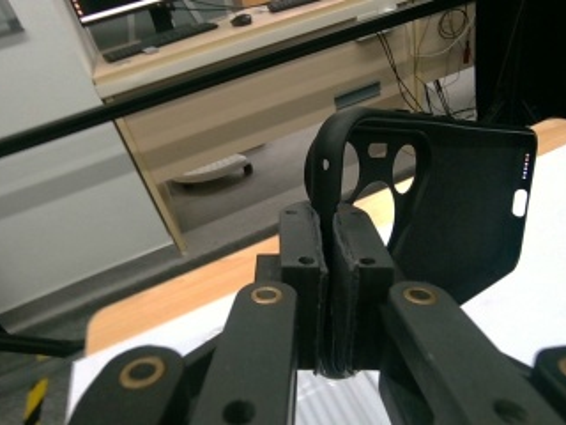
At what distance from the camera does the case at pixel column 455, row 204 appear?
0.144 metres
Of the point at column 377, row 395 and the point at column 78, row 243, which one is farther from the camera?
The point at column 78, row 243
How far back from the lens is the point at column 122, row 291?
1.498 metres
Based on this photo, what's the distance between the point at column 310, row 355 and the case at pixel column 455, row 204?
0.090 metres
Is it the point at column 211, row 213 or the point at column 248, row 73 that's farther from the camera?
The point at column 211, row 213
